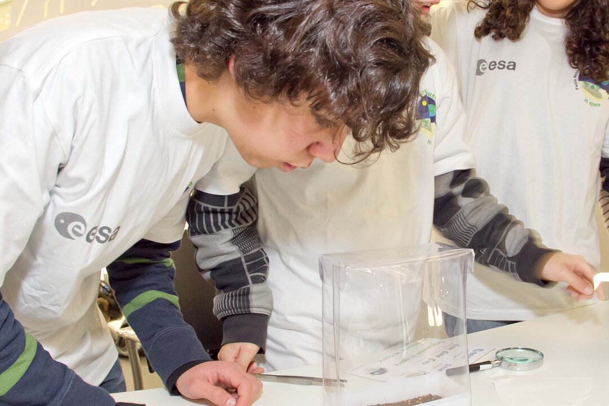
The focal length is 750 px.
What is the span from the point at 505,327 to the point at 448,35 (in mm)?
629

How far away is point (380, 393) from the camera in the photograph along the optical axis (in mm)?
776

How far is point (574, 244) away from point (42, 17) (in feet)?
7.11

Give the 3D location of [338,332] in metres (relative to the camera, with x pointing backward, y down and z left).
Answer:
(-0.76, 0.13, -0.04)

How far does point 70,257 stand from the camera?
805mm

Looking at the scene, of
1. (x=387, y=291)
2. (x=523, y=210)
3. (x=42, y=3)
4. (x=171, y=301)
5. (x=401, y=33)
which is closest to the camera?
(x=401, y=33)

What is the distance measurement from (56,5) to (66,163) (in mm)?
2214

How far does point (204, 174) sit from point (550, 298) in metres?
0.75

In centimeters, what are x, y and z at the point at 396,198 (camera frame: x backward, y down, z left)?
(-112, -1, -14)

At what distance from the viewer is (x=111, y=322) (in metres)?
2.87

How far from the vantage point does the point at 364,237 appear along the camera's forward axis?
1.10m

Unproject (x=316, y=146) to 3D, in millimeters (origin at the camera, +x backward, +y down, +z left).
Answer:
(-730, -55, -12)

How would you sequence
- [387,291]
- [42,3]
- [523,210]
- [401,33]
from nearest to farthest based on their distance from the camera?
1. [401,33]
2. [387,291]
3. [523,210]
4. [42,3]

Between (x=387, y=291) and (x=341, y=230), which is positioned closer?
(x=387, y=291)

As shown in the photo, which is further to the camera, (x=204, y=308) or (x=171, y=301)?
(x=204, y=308)

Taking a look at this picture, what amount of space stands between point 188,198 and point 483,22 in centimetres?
76

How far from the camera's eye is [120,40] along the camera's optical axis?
76 centimetres

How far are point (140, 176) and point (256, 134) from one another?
0.47ft

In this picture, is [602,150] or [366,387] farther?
[602,150]

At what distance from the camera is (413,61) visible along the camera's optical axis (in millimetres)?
699

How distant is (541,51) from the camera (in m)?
1.41

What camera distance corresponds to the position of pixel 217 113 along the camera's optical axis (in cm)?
77

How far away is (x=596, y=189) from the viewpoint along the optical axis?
4.73 ft
